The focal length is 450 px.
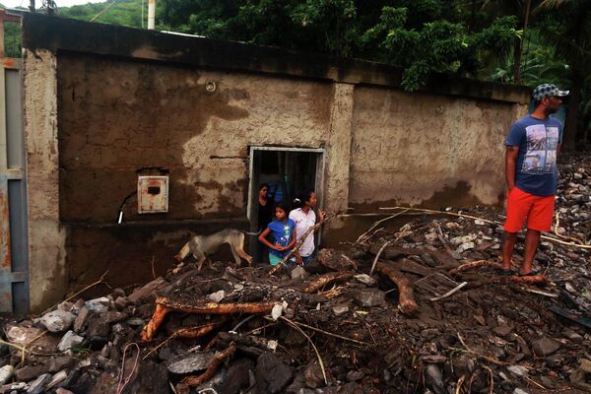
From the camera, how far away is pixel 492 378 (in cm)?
336

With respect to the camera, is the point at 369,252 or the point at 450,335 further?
the point at 369,252

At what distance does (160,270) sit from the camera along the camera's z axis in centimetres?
504

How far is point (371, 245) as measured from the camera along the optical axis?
532 centimetres

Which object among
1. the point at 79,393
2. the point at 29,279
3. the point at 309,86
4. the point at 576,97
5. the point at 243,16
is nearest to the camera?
the point at 79,393

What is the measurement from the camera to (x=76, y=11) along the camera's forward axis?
728 inches

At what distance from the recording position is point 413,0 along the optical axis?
744 centimetres

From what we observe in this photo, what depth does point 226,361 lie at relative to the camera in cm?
361

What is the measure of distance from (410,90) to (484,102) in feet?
6.15

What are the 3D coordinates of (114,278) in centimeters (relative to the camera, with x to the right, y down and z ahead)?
(-195, 88, 481)

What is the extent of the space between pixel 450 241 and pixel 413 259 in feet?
4.49

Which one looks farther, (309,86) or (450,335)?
(309,86)

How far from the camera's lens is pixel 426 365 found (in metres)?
3.40

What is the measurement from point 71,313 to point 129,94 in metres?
2.25

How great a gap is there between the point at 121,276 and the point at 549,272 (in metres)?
4.86

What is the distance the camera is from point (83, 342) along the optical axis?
3844 mm

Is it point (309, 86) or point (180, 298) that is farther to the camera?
point (309, 86)

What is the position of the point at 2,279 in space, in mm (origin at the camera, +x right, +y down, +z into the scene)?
(-2898, 813, 4414)

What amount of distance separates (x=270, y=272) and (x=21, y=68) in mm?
3113

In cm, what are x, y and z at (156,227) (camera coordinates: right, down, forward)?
(-153, 33, 491)

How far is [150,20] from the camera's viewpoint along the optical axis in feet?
21.6

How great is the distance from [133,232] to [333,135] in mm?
2765

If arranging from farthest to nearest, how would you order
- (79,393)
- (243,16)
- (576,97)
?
(576,97) > (243,16) > (79,393)
